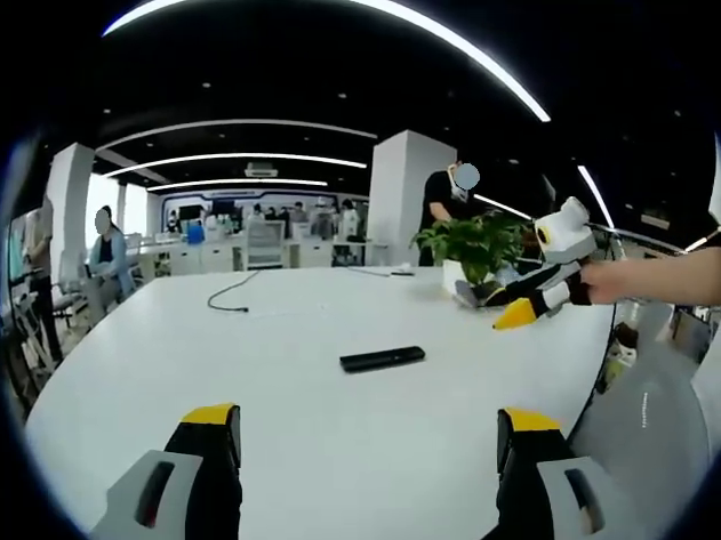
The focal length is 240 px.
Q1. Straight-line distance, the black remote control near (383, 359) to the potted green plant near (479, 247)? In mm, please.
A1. About 538mm.

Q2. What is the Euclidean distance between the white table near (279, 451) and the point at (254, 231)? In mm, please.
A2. Around 2467mm.

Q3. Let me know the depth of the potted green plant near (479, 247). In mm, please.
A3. The potted green plant near (479, 247) sits about 717mm away.

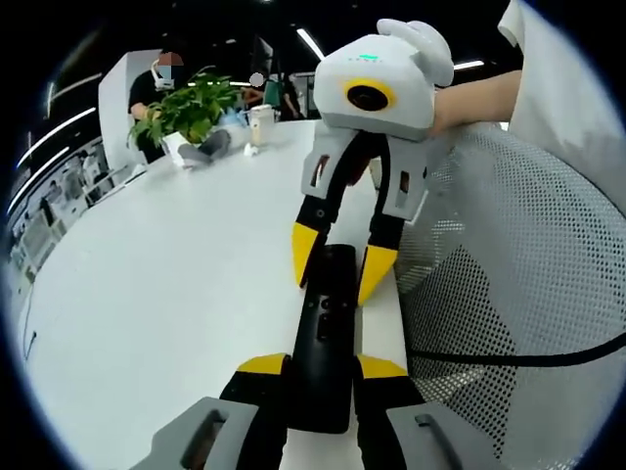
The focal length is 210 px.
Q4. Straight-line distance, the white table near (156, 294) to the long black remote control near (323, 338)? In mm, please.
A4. About 171mm.

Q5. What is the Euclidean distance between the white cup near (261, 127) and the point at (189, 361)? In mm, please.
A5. Around 592mm.

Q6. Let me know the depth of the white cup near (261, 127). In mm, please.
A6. The white cup near (261, 127) sits about 498mm away.

